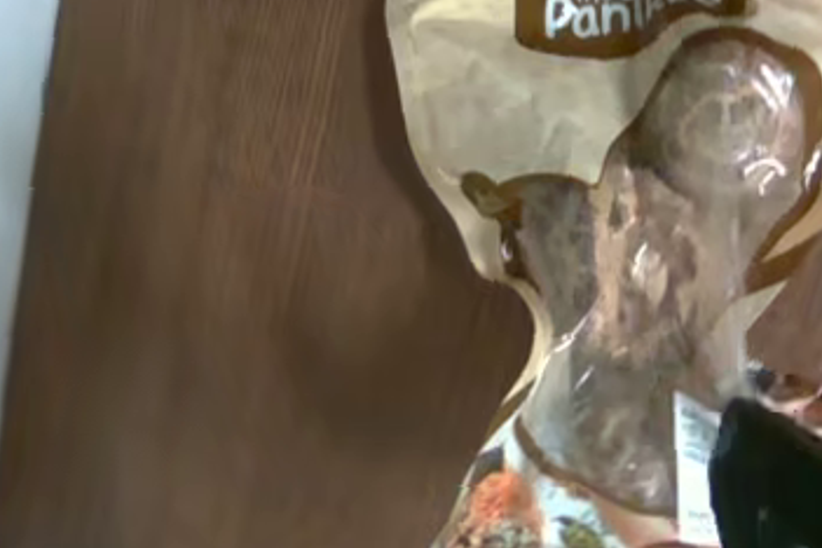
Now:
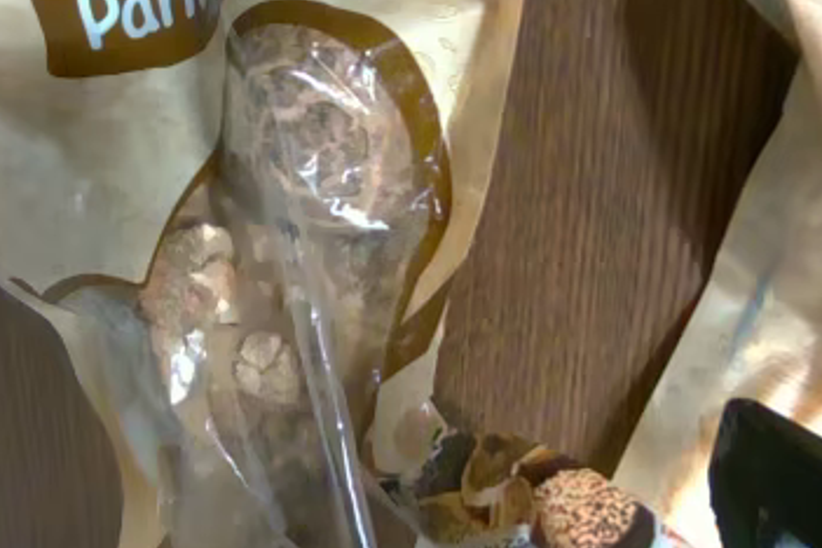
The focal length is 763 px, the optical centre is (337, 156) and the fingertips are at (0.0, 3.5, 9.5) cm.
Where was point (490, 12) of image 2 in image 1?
out of view
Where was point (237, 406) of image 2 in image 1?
[620, 296]
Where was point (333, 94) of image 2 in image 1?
[763, 93]
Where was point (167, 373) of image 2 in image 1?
[596, 249]
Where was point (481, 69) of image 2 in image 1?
out of view
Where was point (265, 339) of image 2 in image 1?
[652, 253]
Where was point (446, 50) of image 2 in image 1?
out of view
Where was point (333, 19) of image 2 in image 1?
[773, 46]
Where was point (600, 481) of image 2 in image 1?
out of view
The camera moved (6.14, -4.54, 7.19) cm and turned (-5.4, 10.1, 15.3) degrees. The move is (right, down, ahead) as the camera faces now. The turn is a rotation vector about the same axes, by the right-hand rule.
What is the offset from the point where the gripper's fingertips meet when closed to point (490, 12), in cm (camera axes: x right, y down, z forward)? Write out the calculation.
In image 1: out of view, so can't triangulate
Estimated depth ≈ 12.6 cm
Right of the camera = (x − centre x) × depth ÷ focal length = (490 − 337) × 12.6 ÷ 763 = 2.5 cm
Down from the camera = (y − centre y) × depth ÷ focal length = (12 − 156) × 12.6 ÷ 763 = -2.4 cm
Offset = (right, down, depth) − fingertips = (2.5, -2.4, 12.6) − (0.0, 3.5, 9.5) = (2.5, -5.9, 3.1) cm
If I closed now, would that point be between the fingertips? no
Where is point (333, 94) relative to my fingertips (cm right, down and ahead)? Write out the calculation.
In image 1: (763, 93)
Lens distortion: small
Without the rotation = (763, 93) rotated by (5.4, -10.1, -15.3) degrees = (570, -59)
Disparity in x = 570 − 333 = 237 px
Pixels from centre = 570 − 337 = 233 px
Depth = (focal length × move right − pixels from centre × move ahead) ÷ disparity = (763 × 6.14 − 233 × 7.19) ÷ 237 = (4684.82 − 1675.27) ÷ 237 = 3009.55 ÷ 237 = 12.7 cm
Right of the camera = (x − centre x) × depth ÷ focal length = (333 − 337) × 12.7 ÷ 763 = -0.1 cm
Down from the camera = (y − centre y) × depth ÷ focal length = (94 − 156) × 12.7 ÷ 763 = -1.0 cm
Offset = (right, down, depth) − fingertips = (-0.1, -1.0, 12.7) − (0.0, 3.5, 9.5) = (-0.1, -4.5, 3.2) cm
If I closed now, would that point be between the fingertips? no
